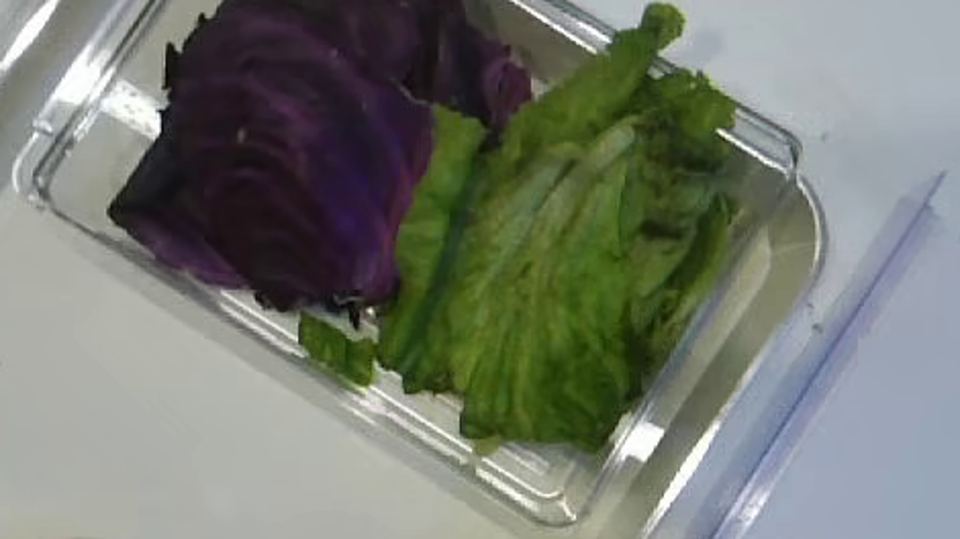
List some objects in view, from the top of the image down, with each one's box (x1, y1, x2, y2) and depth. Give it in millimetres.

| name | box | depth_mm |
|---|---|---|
| green lettuce leaf | [488, 4, 684, 180] | 292 |
| green lettuce leaf | [629, 69, 735, 174] | 289 |
| green lettuce leaf | [378, 106, 486, 392] | 321 |
| green lettuce leaf | [447, 122, 637, 449] | 307 |
| green lettuce leaf | [635, 194, 735, 378] | 300 |
| green lettuce leaf | [298, 312, 376, 386] | 332 |

